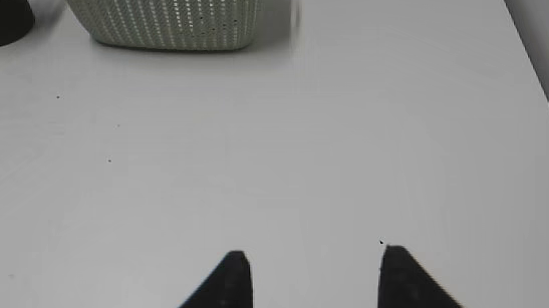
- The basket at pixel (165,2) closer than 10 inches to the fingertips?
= nope
